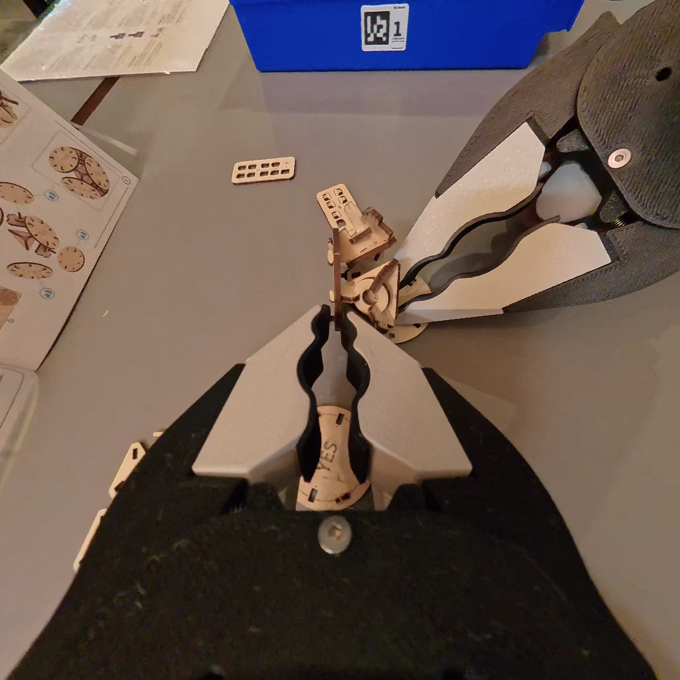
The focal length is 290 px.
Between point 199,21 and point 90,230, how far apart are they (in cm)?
33.8

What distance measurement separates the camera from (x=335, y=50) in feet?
0.893

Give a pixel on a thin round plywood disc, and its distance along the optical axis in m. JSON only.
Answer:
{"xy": [336, 272], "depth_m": 0.127}

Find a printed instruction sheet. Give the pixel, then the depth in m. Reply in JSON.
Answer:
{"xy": [55, 220], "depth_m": 0.206}

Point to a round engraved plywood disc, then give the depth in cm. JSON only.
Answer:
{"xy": [333, 463], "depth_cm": 15.3}

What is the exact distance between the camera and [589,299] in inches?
4.52

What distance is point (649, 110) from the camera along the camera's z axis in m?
0.093

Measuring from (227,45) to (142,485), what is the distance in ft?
1.533

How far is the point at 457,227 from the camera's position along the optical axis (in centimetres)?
13.2

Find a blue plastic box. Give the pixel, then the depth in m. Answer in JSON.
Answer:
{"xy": [404, 37], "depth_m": 0.254}

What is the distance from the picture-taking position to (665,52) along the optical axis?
0.089m

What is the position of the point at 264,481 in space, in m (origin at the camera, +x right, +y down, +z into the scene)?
(-0.017, 0.032, 0.064)

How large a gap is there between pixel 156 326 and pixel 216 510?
18.2 cm

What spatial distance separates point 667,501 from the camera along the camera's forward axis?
0.134 m

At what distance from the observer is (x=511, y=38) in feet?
0.791

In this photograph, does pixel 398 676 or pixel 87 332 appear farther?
pixel 87 332

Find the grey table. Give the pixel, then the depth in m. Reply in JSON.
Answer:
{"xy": [220, 257], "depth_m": 0.216}

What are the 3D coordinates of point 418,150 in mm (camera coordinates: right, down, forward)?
(65, -157, 236)

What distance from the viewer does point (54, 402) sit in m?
0.186

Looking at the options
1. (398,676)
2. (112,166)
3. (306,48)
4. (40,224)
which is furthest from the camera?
(306,48)

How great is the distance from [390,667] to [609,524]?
159 millimetres

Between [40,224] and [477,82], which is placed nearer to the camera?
[40,224]
